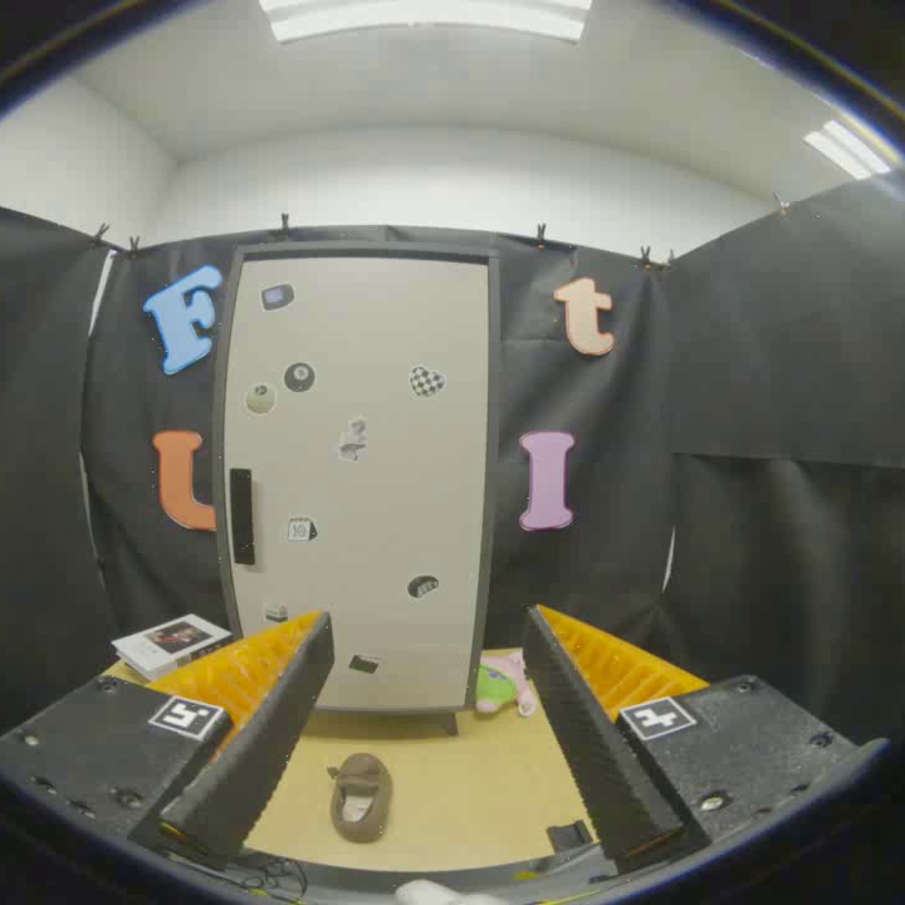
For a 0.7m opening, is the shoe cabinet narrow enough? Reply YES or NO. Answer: YES
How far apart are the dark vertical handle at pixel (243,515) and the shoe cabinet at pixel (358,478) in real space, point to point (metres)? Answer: The 3D distance between the dark vertical handle and the shoe cabinet comes to 0.173m.
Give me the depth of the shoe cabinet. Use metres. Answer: The distance between the lens and the shoe cabinet is 0.548m.
